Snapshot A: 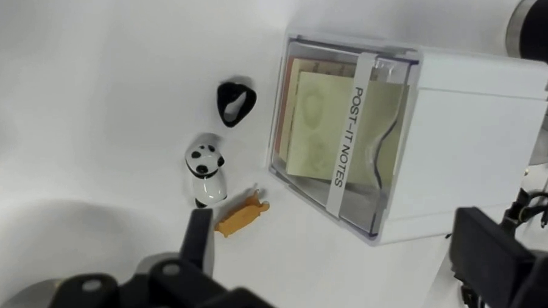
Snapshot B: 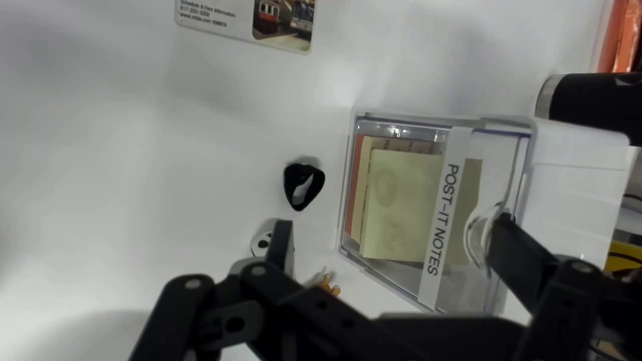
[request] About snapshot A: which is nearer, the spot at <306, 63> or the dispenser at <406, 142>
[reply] The dispenser at <406, 142> sits closer.
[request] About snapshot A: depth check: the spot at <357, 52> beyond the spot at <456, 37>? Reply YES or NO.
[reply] NO.
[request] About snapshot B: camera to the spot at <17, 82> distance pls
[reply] The spot at <17, 82> sits about 16.7 centimetres away.
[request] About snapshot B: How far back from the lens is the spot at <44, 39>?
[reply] 16.8 centimetres.
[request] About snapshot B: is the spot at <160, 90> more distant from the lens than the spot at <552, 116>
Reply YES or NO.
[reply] NO.
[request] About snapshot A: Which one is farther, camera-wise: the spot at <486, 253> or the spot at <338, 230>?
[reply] Looks like the spot at <338, 230>.
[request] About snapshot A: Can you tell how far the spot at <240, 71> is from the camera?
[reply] 32.9 centimetres or so.
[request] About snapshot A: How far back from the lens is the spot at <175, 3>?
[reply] The spot at <175, 3> sits about 29.0 centimetres away.
